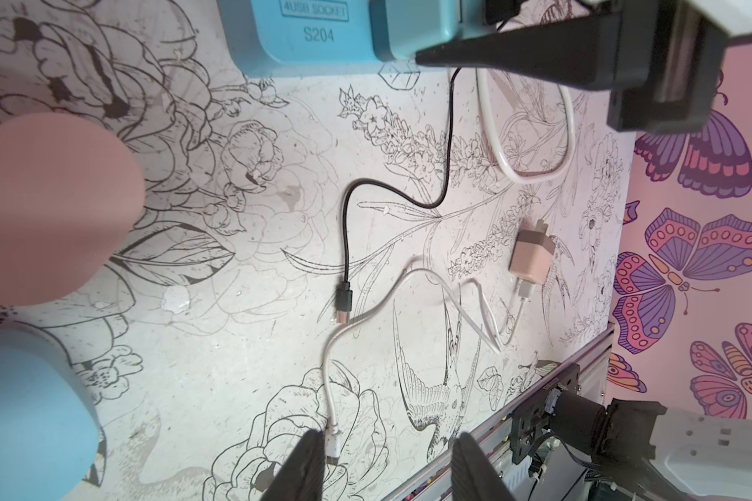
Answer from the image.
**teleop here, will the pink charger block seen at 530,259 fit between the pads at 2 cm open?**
no

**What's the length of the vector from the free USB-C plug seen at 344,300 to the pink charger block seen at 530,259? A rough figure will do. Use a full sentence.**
The vector from the free USB-C plug seen at 344,300 to the pink charger block seen at 530,259 has a length of 21 cm.

